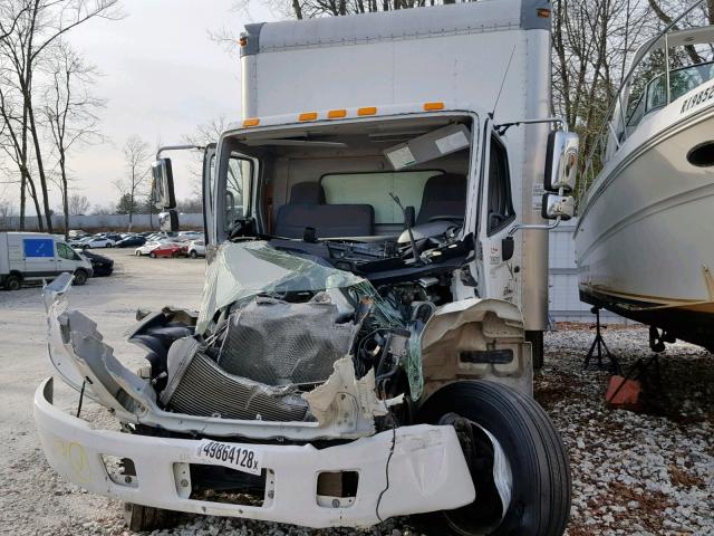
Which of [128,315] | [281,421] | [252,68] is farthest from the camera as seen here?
[128,315]

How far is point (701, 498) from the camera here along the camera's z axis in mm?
3752

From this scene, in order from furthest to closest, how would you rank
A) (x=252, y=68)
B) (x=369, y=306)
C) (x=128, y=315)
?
(x=128, y=315), (x=252, y=68), (x=369, y=306)

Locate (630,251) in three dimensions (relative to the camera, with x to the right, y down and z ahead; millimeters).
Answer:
(2432, -144, 5270)

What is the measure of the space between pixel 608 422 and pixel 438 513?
115 inches

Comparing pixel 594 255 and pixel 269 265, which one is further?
pixel 594 255

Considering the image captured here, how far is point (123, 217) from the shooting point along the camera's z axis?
260 feet

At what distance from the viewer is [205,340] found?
10.5 feet

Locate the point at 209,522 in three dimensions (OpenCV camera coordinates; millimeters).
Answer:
(-868, 1490, 3484)

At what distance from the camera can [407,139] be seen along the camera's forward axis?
460 centimetres

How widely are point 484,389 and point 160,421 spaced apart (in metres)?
1.59

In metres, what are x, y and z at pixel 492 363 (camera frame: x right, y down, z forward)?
(0.79, 0.56, 3.47)

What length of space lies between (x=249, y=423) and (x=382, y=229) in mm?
2569

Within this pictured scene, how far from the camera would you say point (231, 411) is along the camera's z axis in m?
2.84

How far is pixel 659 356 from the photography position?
28.4 feet

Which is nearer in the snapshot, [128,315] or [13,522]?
[13,522]

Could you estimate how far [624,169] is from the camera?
17.2 ft

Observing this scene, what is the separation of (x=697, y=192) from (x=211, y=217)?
3.57 meters

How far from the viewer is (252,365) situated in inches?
118

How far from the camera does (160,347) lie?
129 inches

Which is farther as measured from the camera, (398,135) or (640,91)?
(640,91)

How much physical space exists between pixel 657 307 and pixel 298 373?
10.7 ft

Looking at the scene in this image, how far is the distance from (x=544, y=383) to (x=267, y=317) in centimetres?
460
